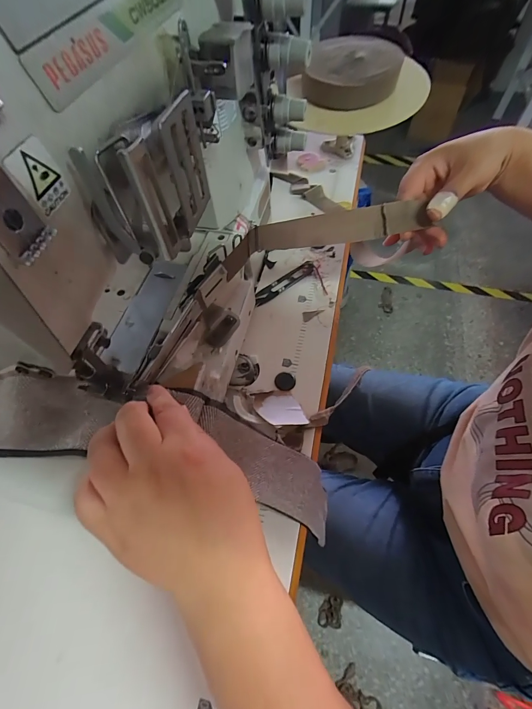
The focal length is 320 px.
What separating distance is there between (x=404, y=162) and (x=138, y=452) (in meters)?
2.878

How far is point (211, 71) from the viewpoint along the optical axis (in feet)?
0.623

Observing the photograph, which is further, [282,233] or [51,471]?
[282,233]

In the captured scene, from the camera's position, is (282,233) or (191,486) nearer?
(191,486)

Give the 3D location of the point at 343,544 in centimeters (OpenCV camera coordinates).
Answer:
(10.3, 25.3, 42.9)

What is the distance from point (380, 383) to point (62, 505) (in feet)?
1.606

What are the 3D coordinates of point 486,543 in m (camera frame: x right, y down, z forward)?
(0.174, 0.149, 0.255)

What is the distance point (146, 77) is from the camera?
0.574 feet

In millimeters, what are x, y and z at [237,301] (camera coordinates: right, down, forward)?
(-33, -61, 370)

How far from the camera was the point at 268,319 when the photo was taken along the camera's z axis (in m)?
0.422

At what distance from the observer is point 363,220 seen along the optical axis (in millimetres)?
321

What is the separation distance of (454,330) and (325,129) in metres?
1.121

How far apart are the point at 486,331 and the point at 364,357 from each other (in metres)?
0.526

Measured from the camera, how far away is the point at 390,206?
0.319 metres

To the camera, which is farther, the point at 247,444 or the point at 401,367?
the point at 401,367

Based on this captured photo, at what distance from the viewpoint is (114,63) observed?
0.512ft

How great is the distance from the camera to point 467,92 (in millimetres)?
2012

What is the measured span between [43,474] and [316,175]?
601 millimetres

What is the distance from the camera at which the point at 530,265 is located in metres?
1.592

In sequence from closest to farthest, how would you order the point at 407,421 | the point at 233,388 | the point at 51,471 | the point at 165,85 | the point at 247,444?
the point at 165,85
the point at 51,471
the point at 247,444
the point at 233,388
the point at 407,421

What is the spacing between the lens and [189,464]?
0.615 ft

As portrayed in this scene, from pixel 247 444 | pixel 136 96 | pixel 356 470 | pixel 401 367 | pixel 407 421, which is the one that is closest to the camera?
pixel 136 96

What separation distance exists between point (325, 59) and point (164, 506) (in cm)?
65.3
